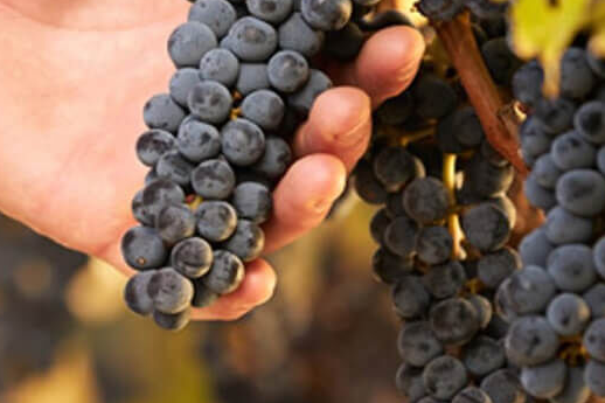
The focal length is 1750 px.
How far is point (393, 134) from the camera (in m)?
0.54
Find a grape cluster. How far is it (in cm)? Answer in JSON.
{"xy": [252, 28], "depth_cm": 49.5}
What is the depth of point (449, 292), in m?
0.52
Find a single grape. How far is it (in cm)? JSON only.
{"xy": [530, 341], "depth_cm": 44.2}
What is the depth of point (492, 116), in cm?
49.6
